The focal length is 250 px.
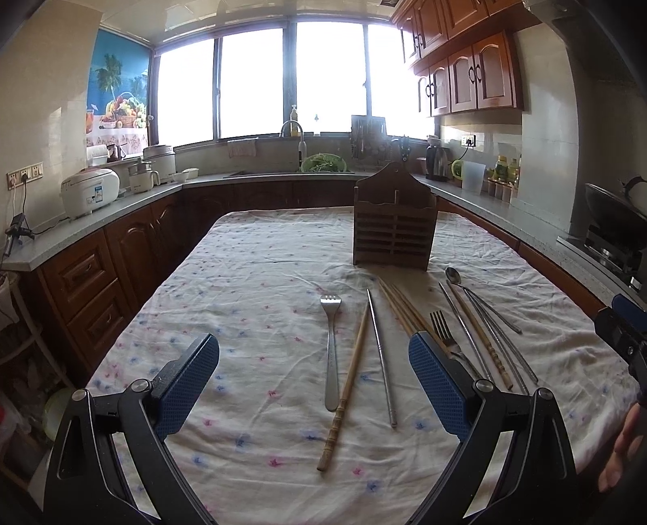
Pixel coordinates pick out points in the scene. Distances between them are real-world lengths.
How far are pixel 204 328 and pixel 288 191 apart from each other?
1.223 meters

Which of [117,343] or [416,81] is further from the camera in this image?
[416,81]

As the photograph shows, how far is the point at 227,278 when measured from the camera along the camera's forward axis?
0.403 m

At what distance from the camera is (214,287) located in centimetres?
37.7

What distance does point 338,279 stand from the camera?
0.399 meters

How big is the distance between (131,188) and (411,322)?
169.5cm

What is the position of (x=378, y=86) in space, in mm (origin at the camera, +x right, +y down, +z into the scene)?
(582, -1547, 1701)

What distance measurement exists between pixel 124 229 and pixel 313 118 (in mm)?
1610

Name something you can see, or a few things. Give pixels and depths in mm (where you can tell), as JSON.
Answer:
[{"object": "wooden slatted utensil holder", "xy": [394, 232], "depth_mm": 408}, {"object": "cloth-covered table", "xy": [250, 274], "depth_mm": 414}, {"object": "stove", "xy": [612, 256]}, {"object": "metal spoon", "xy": [477, 297], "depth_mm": 335}, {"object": "rice cooker", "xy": [89, 192]}]

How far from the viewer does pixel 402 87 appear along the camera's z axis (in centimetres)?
168.1

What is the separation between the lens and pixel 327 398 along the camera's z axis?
0.204 meters

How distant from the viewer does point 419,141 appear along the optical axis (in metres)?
1.811

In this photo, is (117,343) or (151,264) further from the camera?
(151,264)

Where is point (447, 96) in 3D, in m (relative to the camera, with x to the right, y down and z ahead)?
(0.875, -1.081, 1.145)

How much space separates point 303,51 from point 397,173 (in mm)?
2045

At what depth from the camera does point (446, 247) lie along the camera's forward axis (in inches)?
20.46

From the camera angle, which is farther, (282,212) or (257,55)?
(257,55)

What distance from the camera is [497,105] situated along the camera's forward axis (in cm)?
73.6
